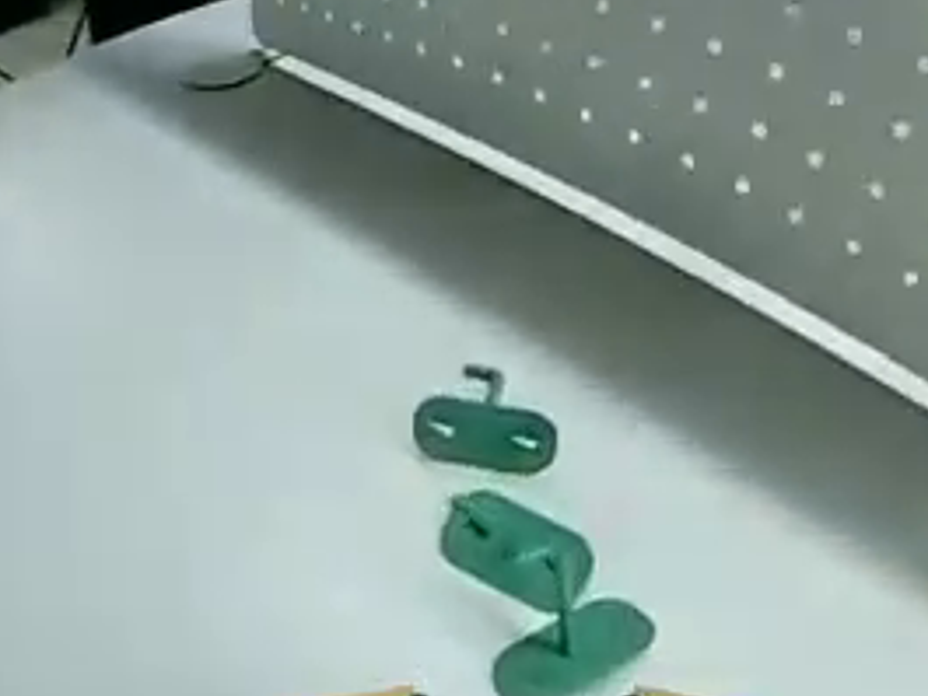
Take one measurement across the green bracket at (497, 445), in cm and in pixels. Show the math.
Actual span ≈ 3.6 cm
Endpoints: (443, 395), (528, 474)
Span in the image = √((528 - 443)² + (474 - 395)²) = 116 px
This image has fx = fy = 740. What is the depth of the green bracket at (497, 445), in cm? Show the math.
Depth = focal length × actual span / span in the image = 740 × 3.6 / 116 = 23.0 cm
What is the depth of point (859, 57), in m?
0.22
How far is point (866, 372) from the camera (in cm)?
28.1
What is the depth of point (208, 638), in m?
0.18
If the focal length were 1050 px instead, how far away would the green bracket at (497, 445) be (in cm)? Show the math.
Depth = focal length × actual span / span in the image = 1050 × 3.6 / 116 = 32.6 cm
